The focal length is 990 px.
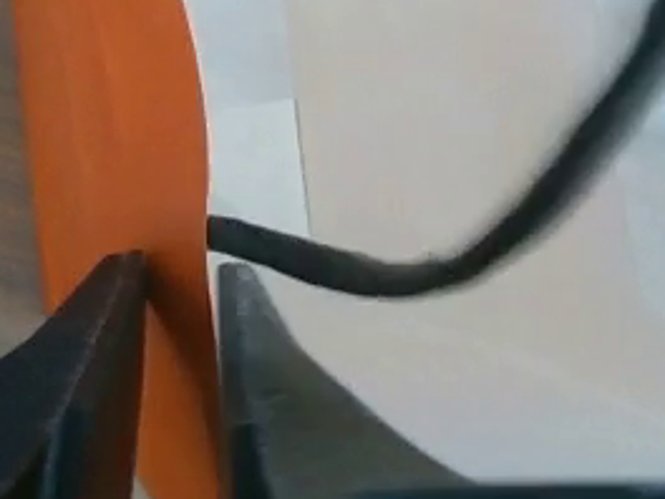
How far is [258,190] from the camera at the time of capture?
40.4cm

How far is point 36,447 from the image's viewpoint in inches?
3.22

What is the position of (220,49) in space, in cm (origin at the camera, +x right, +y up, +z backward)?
(-4.6, 8.1, -39.0)

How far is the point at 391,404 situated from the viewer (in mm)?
391

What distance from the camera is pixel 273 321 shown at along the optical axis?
0.12 m

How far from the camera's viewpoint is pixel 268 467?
0.08m

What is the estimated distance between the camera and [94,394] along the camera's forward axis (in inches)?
3.83

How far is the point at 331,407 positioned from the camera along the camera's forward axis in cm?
9.4

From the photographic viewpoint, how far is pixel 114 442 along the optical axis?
0.11m

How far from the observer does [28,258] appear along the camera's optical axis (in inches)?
14.76

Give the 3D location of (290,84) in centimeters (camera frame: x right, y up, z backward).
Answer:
(-1.8, 6.9, -40.3)
